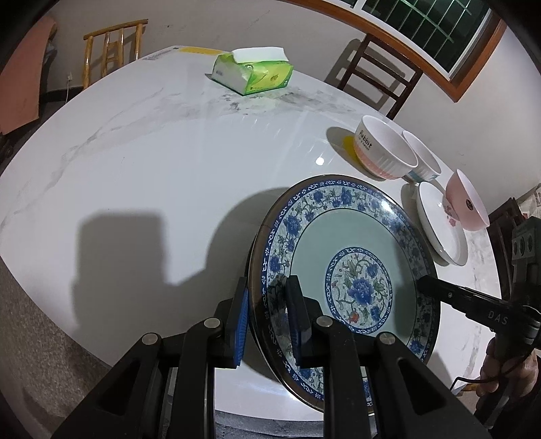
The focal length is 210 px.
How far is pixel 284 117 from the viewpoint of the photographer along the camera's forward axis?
30.4 cm

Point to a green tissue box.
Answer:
(254, 72)

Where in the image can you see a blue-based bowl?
[422, 155]

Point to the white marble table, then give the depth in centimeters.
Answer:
(152, 168), 19.1 centimeters

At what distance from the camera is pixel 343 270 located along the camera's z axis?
153mm

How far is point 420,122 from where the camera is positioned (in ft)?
3.005

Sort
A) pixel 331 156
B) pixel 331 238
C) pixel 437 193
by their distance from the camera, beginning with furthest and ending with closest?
pixel 437 193 → pixel 331 156 → pixel 331 238

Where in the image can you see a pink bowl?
(466, 202)

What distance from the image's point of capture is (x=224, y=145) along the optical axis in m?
0.233

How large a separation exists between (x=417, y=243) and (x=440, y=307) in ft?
0.241

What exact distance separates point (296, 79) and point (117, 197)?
1.606 feet

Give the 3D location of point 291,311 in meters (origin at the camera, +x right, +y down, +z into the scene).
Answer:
(0.010, 0.038, 0.090)

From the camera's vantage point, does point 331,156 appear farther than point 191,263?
Yes

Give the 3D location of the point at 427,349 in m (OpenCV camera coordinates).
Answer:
(0.143, 0.109, 0.123)

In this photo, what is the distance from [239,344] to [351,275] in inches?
4.32

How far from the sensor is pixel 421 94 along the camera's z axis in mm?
766

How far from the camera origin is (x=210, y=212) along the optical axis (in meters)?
0.186

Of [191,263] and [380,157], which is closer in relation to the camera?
[191,263]

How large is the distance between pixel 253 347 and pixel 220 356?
3.48 inches

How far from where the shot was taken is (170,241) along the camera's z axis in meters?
0.163

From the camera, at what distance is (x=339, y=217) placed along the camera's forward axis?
0.170m

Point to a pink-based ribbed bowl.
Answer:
(385, 148)
